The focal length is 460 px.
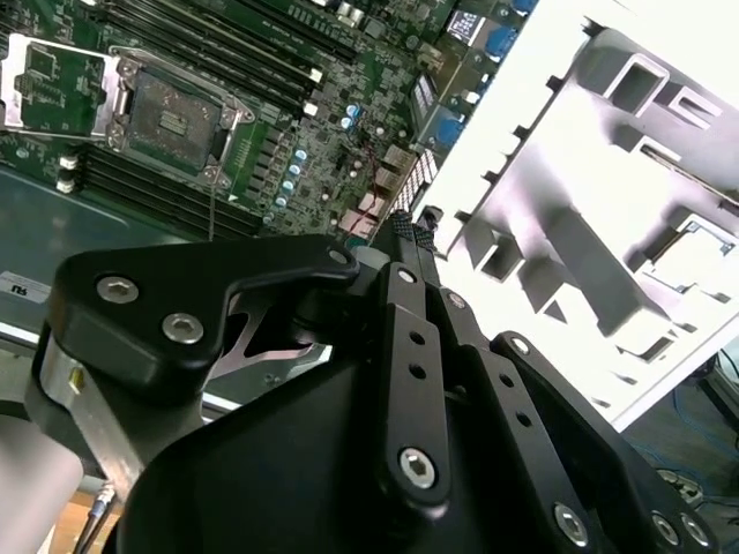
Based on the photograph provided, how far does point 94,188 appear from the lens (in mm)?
354

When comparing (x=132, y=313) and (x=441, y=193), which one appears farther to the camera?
(x=441, y=193)

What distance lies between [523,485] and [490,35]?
0.18 metres

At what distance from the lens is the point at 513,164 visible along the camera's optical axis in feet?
1.16

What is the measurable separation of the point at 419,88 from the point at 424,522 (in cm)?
26.8

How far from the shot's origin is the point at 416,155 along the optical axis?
1.034 ft

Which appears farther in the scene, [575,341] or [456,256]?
[575,341]

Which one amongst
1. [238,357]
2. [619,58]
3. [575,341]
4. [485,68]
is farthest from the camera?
[575,341]

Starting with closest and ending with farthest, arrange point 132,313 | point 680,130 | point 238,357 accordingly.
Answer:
point 132,313 → point 238,357 → point 680,130

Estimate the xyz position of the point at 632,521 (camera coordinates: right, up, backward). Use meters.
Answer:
(0.045, -0.042, -0.077)

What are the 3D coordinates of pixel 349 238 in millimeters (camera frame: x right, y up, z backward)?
(-15, 29, -371)

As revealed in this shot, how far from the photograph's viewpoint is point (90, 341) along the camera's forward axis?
2.75 inches

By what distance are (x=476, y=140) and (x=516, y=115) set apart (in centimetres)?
18.3

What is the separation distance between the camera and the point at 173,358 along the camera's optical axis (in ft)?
0.22

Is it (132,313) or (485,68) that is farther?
(485,68)

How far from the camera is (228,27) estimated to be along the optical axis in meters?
0.29

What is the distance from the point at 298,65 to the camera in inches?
11.98

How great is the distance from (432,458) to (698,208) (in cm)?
40.4

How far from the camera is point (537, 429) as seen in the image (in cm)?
8.3

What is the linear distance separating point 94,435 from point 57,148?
13.78 inches

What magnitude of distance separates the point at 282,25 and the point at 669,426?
199.0cm

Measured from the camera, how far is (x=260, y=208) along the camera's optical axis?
0.36 metres

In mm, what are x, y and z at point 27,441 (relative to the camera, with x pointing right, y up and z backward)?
(-285, -140, -379)
